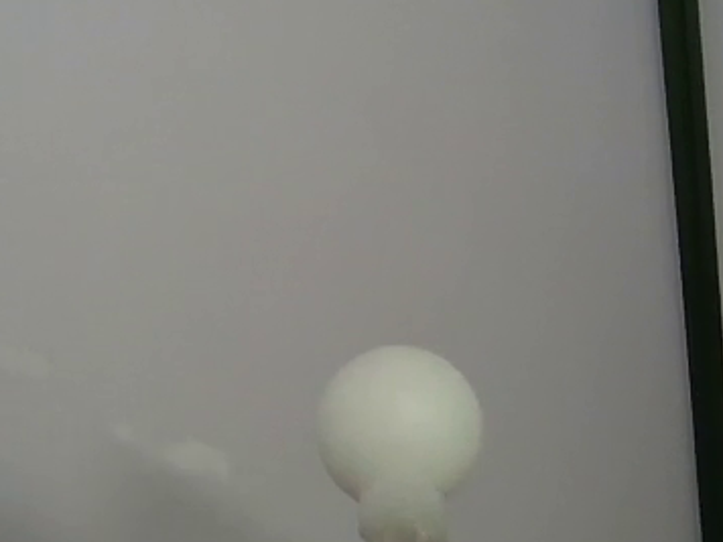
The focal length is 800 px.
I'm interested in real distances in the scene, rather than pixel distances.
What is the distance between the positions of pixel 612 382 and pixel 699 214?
23.4 cm

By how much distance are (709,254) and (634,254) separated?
16.4 cm

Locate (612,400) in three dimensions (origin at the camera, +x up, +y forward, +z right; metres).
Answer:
(-0.090, 0.558, 0.171)

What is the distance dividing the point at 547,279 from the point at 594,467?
14.7 cm

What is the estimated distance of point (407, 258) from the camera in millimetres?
340

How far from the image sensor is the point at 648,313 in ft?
2.072

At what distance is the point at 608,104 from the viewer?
56.4 centimetres

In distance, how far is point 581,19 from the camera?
0.528 metres

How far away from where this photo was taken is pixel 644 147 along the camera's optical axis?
2.060 feet

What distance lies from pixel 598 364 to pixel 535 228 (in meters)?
0.133

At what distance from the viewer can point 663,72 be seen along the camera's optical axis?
0.677m

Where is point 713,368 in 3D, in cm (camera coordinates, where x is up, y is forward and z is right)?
(-8.9, 74.4, 31.8)

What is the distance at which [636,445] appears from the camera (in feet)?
1.979

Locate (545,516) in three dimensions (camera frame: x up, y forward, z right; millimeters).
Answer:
(-142, 462, 106)

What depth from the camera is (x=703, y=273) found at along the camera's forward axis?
72.6cm

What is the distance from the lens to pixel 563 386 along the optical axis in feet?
1.588
